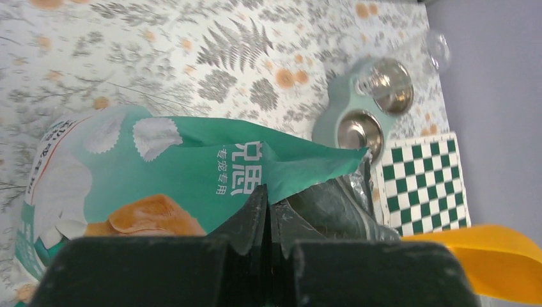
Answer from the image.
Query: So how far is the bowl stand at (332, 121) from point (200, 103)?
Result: Roughly 25.2 centimeters.
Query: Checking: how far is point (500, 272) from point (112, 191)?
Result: Roughly 28.3 centimeters.
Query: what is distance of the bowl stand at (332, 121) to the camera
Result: Roughly 53.8 centimeters.
